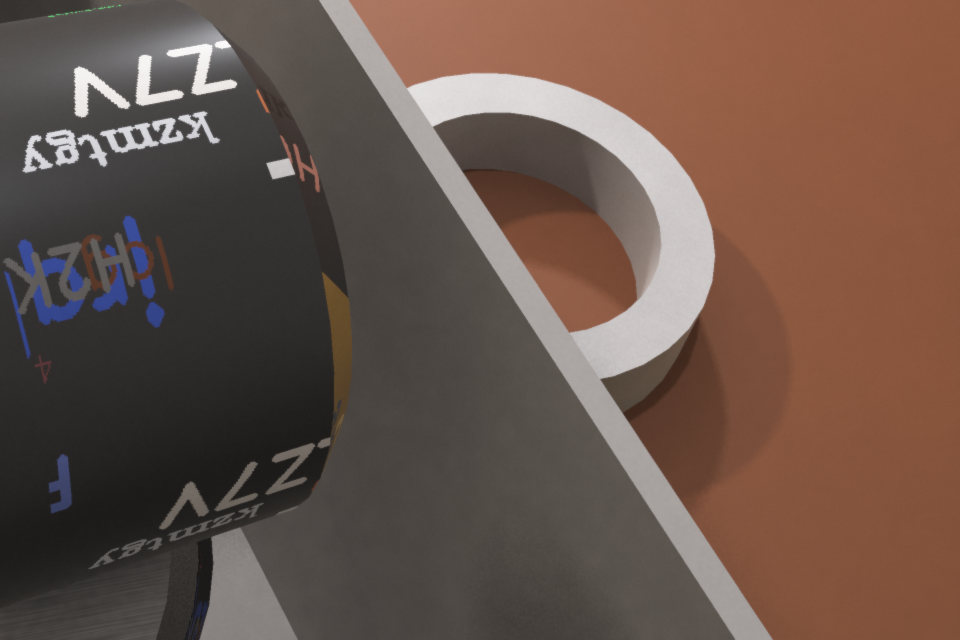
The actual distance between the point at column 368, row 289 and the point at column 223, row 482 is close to seven centimetres.
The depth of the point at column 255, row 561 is thirty-eight centimetres.
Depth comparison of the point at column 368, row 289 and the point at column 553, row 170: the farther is the point at column 553, row 170.
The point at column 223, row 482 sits twenty-one centimetres from the camera.
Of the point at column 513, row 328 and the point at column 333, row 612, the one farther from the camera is the point at column 333, row 612.
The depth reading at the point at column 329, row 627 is thirty-five centimetres.
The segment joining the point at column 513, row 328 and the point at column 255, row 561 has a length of seventeen centimetres.
